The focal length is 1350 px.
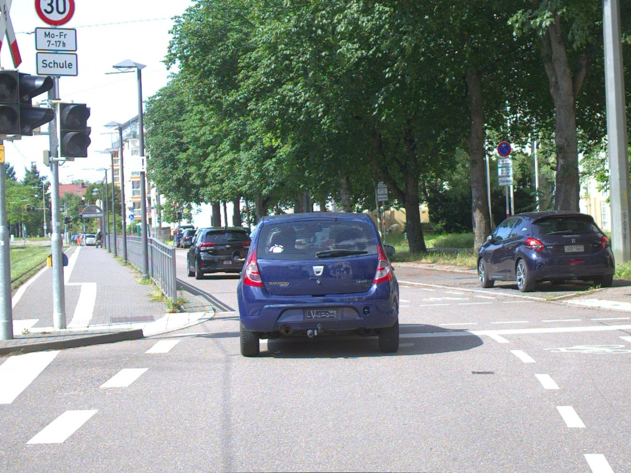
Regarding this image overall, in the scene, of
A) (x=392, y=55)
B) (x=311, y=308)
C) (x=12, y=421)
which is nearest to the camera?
(x=12, y=421)

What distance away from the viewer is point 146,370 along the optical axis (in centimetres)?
1343

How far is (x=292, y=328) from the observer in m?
13.6

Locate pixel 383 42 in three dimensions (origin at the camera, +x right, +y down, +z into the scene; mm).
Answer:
(1862, -5267, 36825)

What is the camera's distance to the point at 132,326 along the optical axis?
1898cm

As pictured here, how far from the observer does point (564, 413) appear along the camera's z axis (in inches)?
404

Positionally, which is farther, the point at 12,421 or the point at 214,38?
the point at 214,38

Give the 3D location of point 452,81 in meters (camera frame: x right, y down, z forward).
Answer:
(4.26, -4.76, 41.88)

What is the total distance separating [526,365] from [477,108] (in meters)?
28.0

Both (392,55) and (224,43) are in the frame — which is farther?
(224,43)

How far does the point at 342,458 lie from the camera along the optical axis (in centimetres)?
854

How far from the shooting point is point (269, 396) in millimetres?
11394

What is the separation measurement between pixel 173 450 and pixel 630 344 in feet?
24.0

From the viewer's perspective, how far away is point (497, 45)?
34.8m

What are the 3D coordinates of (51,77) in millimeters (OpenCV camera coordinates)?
(-3619, -2171, 18525)

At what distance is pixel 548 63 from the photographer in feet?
131

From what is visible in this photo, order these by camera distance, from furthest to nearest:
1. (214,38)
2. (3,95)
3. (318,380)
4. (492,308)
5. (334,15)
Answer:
1. (214,38)
2. (334,15)
3. (492,308)
4. (3,95)
5. (318,380)

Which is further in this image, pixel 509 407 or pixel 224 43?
pixel 224 43

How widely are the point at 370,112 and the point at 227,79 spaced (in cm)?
544

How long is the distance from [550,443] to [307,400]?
2599 mm

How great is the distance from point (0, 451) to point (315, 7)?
26214 mm

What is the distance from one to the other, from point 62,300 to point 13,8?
358 inches

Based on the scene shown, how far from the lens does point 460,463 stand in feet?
27.4
